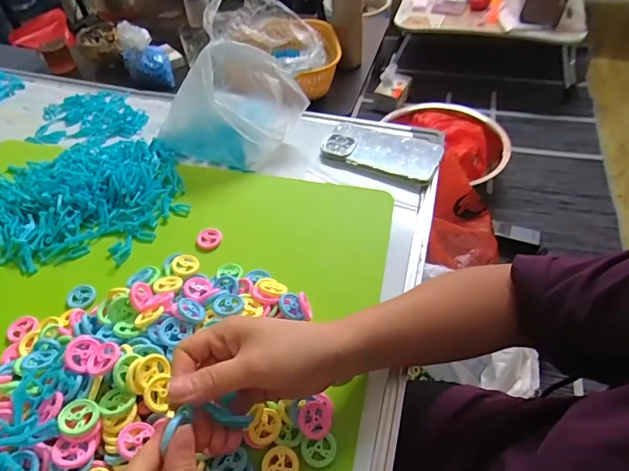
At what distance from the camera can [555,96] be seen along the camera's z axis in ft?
4.526

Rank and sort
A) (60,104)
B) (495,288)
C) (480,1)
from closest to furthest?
(495,288)
(60,104)
(480,1)

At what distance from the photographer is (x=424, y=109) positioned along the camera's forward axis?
4.140 feet

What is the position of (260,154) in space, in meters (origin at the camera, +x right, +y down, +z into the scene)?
(-0.074, -0.111, 0.594)

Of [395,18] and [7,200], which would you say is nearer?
[7,200]

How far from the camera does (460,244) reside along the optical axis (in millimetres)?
919

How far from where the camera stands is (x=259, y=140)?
23.08 inches

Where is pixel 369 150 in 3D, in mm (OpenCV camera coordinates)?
(76, -118, 606)

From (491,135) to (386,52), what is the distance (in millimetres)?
722

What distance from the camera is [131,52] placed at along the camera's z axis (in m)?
0.907

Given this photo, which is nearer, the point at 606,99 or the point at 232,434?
the point at 232,434

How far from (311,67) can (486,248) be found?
0.519 m

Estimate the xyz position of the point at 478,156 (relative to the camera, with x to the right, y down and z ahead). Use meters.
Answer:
(0.438, -0.213, 1.166)

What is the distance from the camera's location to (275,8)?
0.869 m

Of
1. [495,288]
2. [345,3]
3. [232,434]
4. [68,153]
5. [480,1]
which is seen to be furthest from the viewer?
[480,1]

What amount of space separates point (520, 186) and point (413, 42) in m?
0.735

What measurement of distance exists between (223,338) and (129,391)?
108mm

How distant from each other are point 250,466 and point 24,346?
253 mm

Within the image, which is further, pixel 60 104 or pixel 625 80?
pixel 625 80

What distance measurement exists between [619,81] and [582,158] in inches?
16.68

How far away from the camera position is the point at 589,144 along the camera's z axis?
1244 mm

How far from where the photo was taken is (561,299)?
0.377 metres

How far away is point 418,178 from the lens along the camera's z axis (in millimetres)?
574
